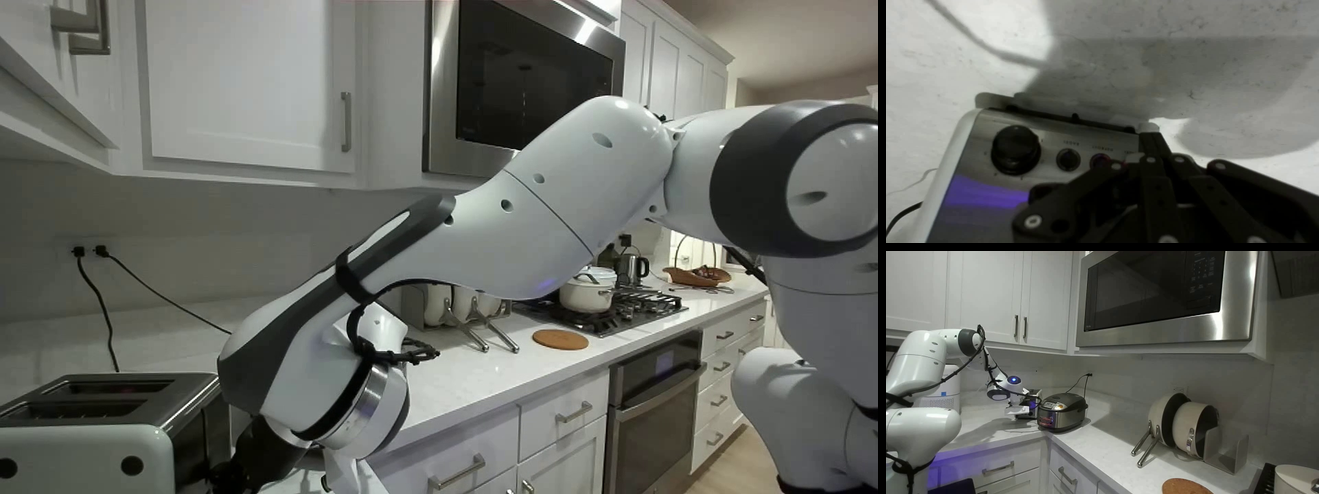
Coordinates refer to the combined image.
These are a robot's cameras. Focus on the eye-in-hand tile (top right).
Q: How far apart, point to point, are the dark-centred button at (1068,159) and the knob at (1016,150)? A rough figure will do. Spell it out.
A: Four centimetres.
